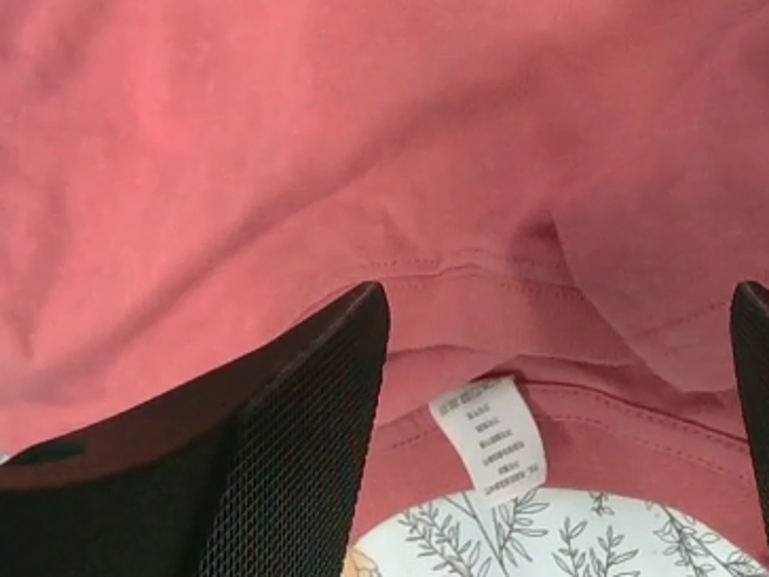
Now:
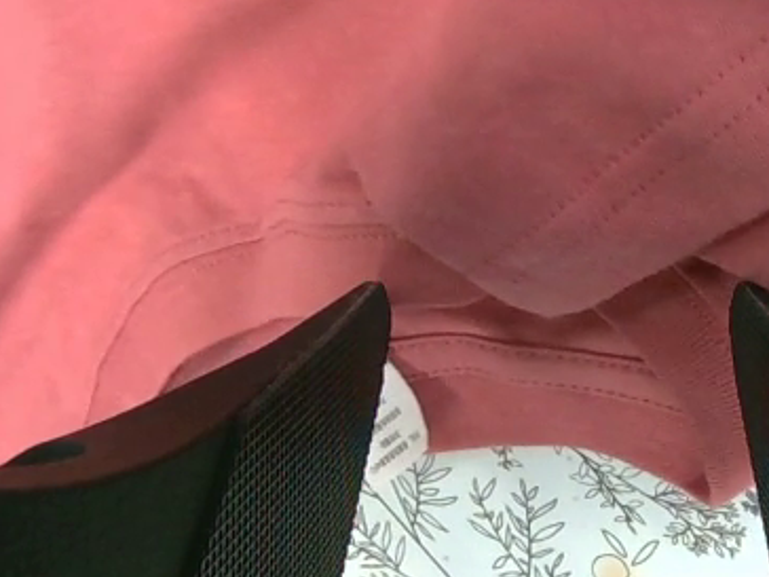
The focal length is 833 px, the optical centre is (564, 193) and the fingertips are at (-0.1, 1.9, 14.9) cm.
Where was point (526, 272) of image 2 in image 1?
[677, 349]
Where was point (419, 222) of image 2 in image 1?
[599, 290]
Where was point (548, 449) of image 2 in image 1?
[641, 503]
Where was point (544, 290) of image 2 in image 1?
[687, 367]
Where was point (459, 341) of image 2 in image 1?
[587, 394]
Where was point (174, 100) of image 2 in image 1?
[391, 148]
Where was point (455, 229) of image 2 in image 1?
[630, 302]
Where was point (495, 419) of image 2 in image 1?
[601, 467]
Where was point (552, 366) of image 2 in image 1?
[665, 431]
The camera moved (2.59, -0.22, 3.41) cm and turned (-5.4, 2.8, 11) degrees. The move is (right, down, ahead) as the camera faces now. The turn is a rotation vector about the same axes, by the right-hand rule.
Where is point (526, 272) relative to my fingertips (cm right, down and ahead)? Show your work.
Match in image 1: (677, 349)
Lens distortion: small
Without the rotation = (677, 349) rotated by (5.4, -2.8, -11) degrees = (655, 249)
Shift in x = 655 − 526 = 129 px
Pixels from centre = 655 − 564 = 91 px
Depth = (focal length × move right − pixels from centre × move ahead) / shift = (833 × 2.59 − 91 × 3.41) / 129 = (2157.47 − 310.31) / 129 = 1847.16 / 129 = 14.3 cm
Right of the camera = (x − centre x) × depth / focal length = (526 − 564) × 14.3 / 833 = -0.7 cm
Down from the camera = (y − centre y) × depth / focal length = (272 − 193) × 14.3 / 833 = 1.4 cm
From the fingertips = (right, down, depth) − fingertips = (-0.7, 1.4, 14.3) − (-0.1, 1.9, 14.9) = (-0.6, -0.5, -0.6) cm
Between the fingers? yes
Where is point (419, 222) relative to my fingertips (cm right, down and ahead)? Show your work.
Match in image 1: (599, 290)
Lens distortion: small
Without the rotation = (599, 290) rotated by (5.4, -2.8, -11) degrees = (569, 207)
Shift in x = 569 − 419 = 150 px
Pixels from centre = 569 − 564 = 5 px
Depth = (focal length × move right − pixels from centre × move ahead) / shift = (833 × 2.59 − 5 × 3.41) / 150 = (2157.47 − 17.05) / 150 = 2140.42 / 150 = 14.3 cm
Right of the camera = (x − centre x) × depth / focal length = (419 − 564) × 14.3 / 833 = -2.5 cm
Down from the camera = (y − centre y) × depth / focal length = (222 − 193) × 14.3 / 833 = 0.5 cm
From the fingertips = (right, down, depth) − fingertips = (-2.5, 0.5, 14.3) − (-0.1, 1.9, 14.9) = (-2.4, -1.4, -0.6) cm
Between the fingers? maybe
